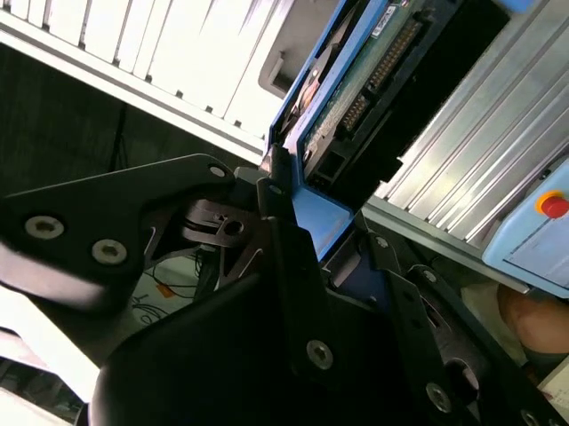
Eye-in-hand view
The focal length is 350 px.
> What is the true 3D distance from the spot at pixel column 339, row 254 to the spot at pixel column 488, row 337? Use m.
~0.056 m
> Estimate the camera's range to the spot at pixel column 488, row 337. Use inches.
~4.2 in
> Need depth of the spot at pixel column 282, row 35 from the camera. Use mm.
~395 mm
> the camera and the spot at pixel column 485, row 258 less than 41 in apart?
Yes
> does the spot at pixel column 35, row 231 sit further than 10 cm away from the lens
No
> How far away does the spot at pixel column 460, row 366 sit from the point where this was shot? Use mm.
~105 mm
